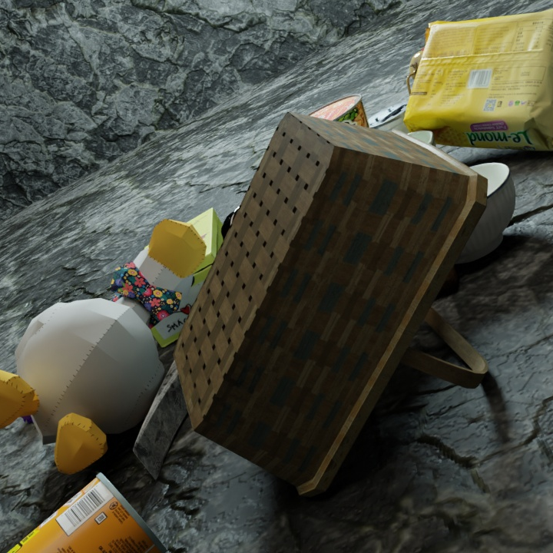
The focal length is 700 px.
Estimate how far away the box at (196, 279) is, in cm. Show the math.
Edge pixels: (210, 208), (164, 347)
Physical span: about 19.5 cm
Span in the image = sqrt((210 - 164)^2 + (347 - 208)^2) = 146 px
Distance = focal length * physical span / span in the image = 700 * 19.5 / 146 = 93.5 cm
